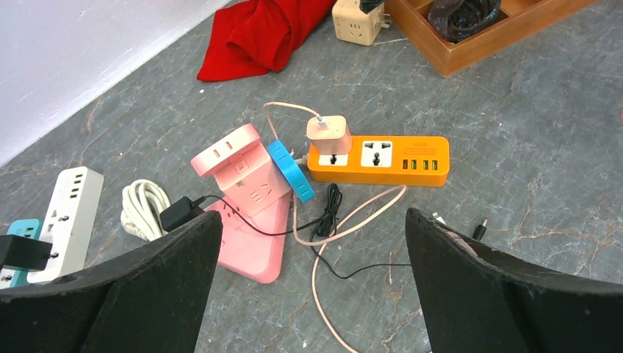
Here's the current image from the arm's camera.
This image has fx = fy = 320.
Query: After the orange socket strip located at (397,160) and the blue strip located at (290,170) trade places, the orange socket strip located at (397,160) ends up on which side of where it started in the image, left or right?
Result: Left
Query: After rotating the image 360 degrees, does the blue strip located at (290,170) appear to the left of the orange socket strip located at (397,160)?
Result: Yes
